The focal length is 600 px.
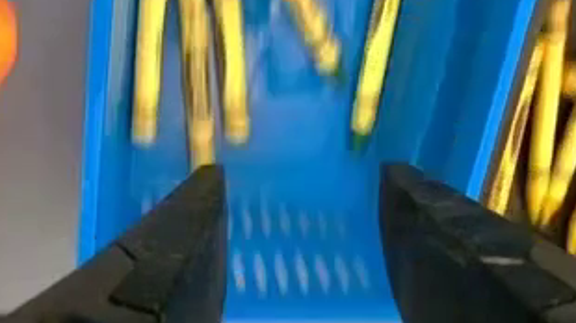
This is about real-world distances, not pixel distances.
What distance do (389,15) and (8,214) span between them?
5.80 inches

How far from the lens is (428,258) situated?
8.6 centimetres

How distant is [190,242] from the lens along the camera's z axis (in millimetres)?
76

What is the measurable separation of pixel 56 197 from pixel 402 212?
0.150 meters

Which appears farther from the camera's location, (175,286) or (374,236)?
(374,236)

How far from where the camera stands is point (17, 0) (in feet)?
0.581

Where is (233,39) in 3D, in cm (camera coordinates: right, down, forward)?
(-1.8, -4.0, 19.3)

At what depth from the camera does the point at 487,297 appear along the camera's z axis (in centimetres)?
7.1

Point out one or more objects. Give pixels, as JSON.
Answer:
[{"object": "blue tray", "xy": [524, 43]}]

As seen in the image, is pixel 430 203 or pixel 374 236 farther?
pixel 374 236

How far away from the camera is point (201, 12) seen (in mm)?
188

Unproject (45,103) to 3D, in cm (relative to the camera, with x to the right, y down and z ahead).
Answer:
(-8.0, -1.9, 19.3)

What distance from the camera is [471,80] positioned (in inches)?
7.09

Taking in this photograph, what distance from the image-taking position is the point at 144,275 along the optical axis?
0.219ft

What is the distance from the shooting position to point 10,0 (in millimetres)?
177

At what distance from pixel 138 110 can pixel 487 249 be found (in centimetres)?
14.2

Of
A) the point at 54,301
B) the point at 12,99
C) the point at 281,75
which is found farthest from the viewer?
the point at 281,75

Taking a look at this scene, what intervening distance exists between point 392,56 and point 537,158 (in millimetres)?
78
